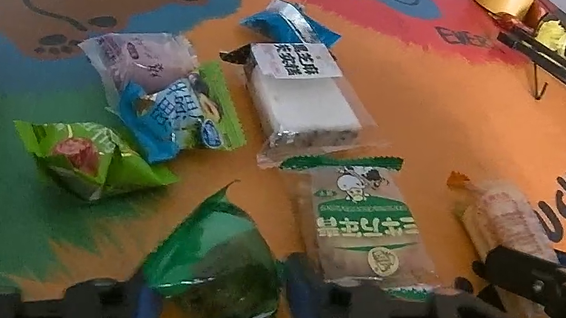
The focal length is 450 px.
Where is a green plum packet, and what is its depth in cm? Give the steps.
Position in the image: (84, 156)
Opposite edges: (68, 189), (111, 129)
Apparent size = √((111 − 68)² + (189 − 129)²) = 74 px
Actual size ≈ 3.1 cm
Distance from the camera = focal length × actual size / apparent size = 450 × 3.1 / 74 = 18.9 cm
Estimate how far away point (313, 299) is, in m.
0.10
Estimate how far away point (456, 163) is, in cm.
25.8
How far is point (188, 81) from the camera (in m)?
0.21
